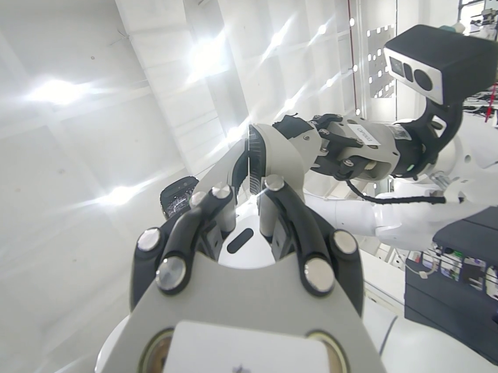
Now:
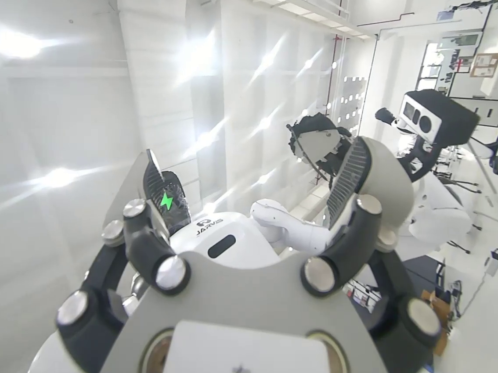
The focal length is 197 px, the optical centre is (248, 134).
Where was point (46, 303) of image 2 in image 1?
hidden
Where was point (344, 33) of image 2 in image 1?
out of view
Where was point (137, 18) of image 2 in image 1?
[144, 37]
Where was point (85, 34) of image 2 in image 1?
[107, 65]
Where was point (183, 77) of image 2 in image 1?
[198, 79]
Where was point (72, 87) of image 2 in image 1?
[109, 116]
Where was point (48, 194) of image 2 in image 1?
[116, 209]
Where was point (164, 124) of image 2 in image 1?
[192, 129]
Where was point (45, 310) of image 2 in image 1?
hidden
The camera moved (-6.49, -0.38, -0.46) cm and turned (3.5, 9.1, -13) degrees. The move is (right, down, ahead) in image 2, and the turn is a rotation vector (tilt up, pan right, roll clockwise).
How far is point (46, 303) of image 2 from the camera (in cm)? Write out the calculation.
Match in image 1: hidden, so can't triangulate
Depth ~ 261.9 cm
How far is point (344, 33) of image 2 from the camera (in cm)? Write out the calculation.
Match in image 1: out of view, so can't triangulate
Depth ~ 611.5 cm
